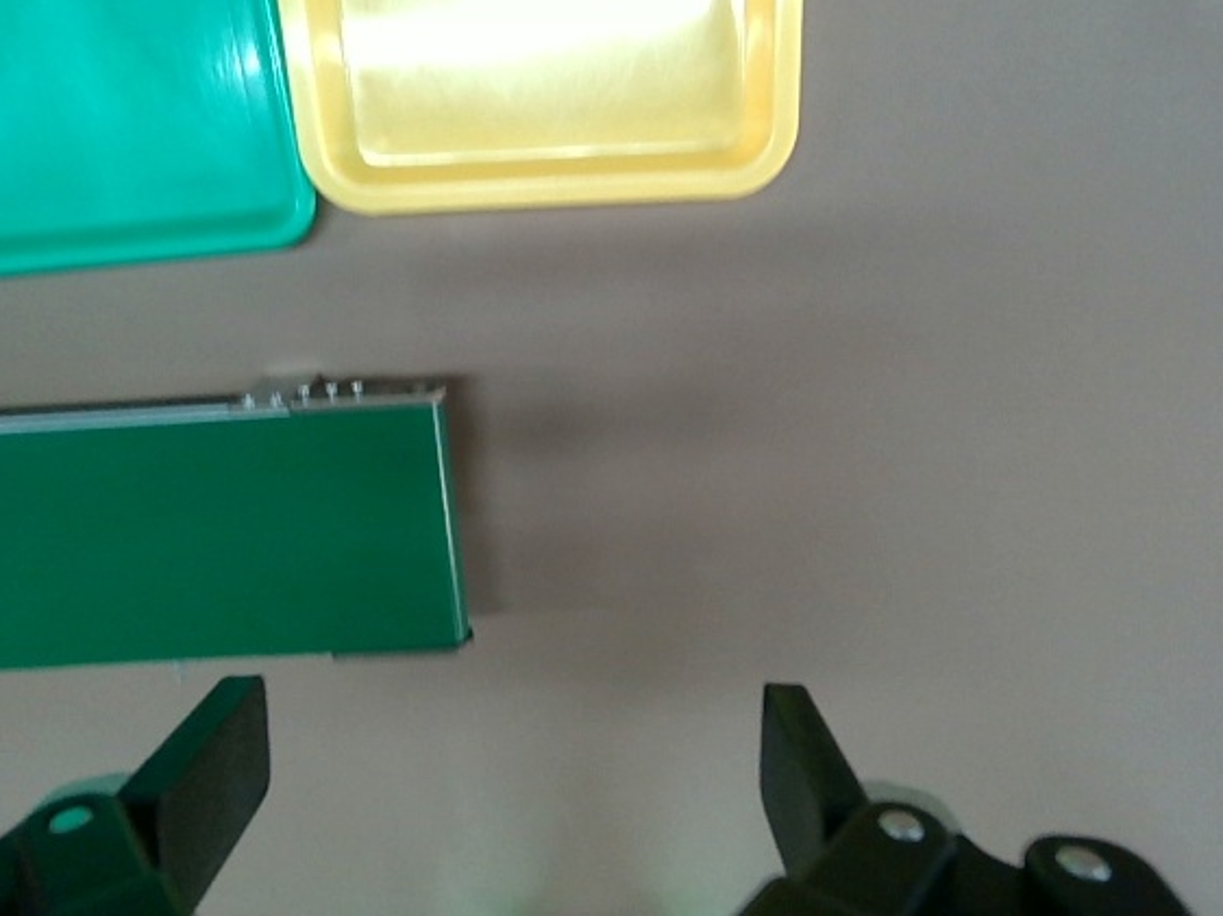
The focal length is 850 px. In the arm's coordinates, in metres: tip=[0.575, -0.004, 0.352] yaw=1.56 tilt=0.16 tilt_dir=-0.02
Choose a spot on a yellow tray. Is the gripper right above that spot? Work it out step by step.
Yellow tray: pixel (508, 35)
Going straight down, the gripper lands at: (554, 335)
Error right in the picture ≈ -0.021 m
Error up in the picture ≈ 0.166 m
Picture right, in the arm's axes = (cos(yaw), sin(yaw)) = (cos(1.56), sin(1.56)) = (0.011, 1.000)
Picture up, in the arm's axes = (-sin(yaw), cos(yaw)) = (-1.000, 0.011)
Move = error right × picture right + error up × picture up = -0.021 × (0.011, 1.000) + 0.166 × (-1.000, 0.011) = (-0.166, -0.019) m
Goal = tip + move = (0.575, -0.004) + (-0.166, -0.019) = (0.409, -0.023) m
Distance to move = √((-0.166)² + (-0.019)²) = 0.167 m
Lined up (within 0.02 m)? 0.167 ≥ 0.02, so no
